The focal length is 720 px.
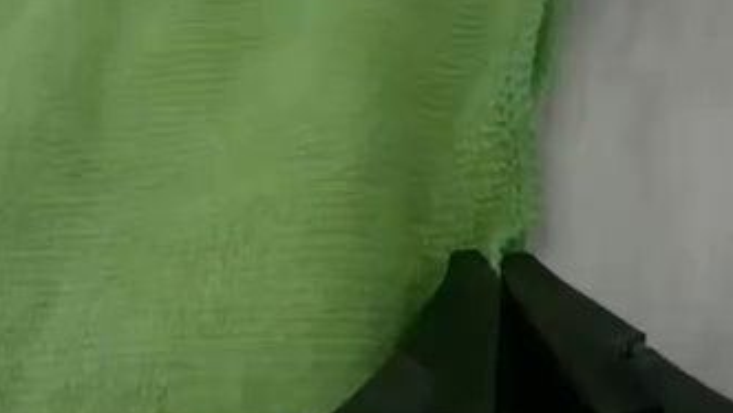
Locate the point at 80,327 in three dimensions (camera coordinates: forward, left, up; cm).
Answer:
(12.3, 4.7, -2.0)

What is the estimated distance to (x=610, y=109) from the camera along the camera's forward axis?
0.121 m

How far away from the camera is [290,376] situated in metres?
0.111

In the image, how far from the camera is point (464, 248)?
0.114 meters

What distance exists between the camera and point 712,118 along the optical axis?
11.6 centimetres

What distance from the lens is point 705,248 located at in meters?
0.110

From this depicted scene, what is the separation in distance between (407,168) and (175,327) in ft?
0.148

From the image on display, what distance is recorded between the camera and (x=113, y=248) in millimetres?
126

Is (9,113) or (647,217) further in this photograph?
(9,113)

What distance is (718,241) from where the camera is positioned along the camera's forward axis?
11.0cm

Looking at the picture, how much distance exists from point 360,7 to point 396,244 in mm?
43

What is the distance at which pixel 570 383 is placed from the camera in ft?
0.221

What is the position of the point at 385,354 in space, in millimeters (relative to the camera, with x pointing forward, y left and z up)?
(110, -3, -22)

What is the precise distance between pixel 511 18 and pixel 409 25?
0.018 meters

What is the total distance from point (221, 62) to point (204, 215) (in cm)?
2.9

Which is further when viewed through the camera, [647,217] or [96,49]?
[96,49]

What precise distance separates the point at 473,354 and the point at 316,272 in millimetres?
46

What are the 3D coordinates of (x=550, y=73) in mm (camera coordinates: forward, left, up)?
(125, -33, 24)

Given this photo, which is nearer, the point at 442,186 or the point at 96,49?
the point at 442,186

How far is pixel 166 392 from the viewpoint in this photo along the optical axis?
11.6 centimetres

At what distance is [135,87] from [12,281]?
0.040 meters
